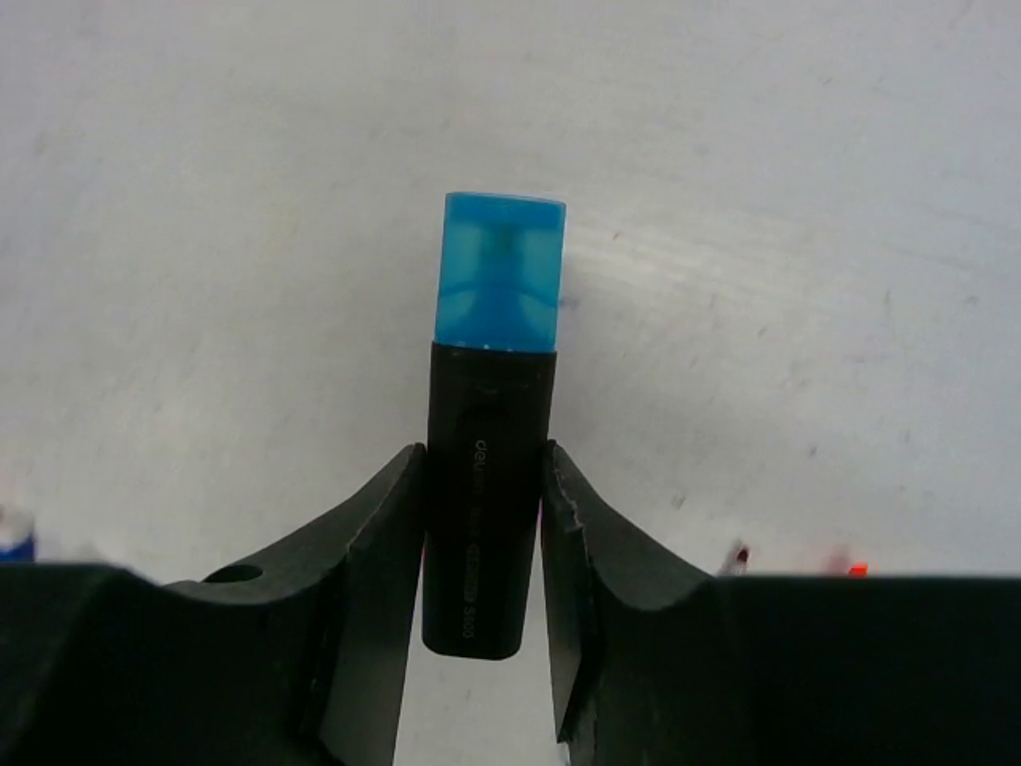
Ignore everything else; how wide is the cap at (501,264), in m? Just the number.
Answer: 0.025
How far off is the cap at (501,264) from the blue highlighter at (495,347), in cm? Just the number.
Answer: 1.7
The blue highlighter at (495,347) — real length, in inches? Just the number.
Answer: 4.0
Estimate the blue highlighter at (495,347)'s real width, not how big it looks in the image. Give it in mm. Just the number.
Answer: 26
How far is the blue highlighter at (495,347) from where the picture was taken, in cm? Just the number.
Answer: 13.2
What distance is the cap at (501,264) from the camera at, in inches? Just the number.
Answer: 5.1
